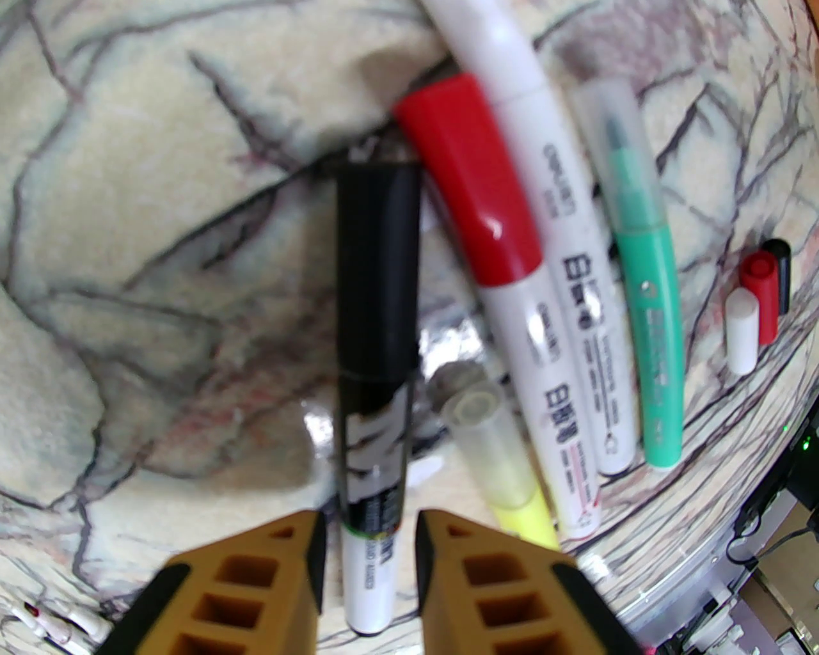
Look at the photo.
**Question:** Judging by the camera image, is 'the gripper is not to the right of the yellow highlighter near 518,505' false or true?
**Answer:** true

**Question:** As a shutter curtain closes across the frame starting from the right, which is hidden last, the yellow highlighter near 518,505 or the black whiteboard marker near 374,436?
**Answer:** the black whiteboard marker

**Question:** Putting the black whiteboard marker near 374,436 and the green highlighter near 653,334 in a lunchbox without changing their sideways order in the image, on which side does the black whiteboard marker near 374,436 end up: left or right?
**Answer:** left

